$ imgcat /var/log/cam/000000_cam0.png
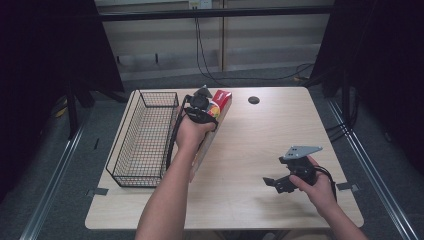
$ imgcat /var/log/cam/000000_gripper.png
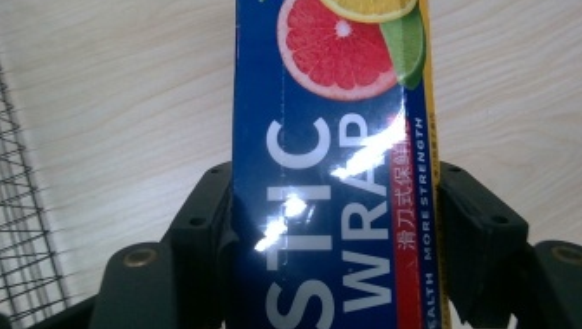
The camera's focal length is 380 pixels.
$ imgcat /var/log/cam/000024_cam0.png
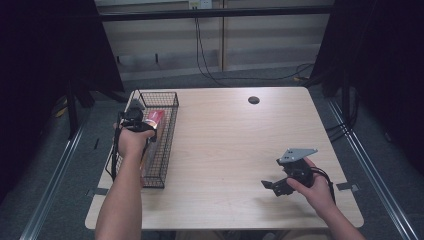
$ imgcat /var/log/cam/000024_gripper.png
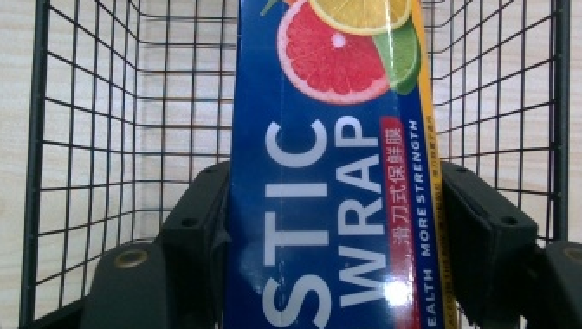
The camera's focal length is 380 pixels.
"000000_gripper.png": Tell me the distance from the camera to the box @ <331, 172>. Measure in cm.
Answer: Approximately 8.1 cm.
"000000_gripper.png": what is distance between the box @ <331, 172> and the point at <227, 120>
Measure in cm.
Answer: Approximately 16.2 cm.
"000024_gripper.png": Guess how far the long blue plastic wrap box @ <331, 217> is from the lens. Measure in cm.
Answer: Approximately 7.4 cm.
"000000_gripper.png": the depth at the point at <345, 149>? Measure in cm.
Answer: Approximately 8.2 cm.
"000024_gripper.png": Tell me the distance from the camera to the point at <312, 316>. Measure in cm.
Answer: Approximately 6.9 cm.
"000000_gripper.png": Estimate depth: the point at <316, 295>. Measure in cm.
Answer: Approximately 7.7 cm.
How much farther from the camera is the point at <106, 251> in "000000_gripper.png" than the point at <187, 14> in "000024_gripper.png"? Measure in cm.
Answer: 4.0 cm.
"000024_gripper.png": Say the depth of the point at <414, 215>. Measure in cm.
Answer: Approximately 7.5 cm.
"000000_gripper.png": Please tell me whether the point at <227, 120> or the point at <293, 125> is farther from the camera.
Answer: The point at <227, 120>.
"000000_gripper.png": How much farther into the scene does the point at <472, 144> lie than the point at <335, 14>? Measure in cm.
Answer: Approximately 15.3 cm.
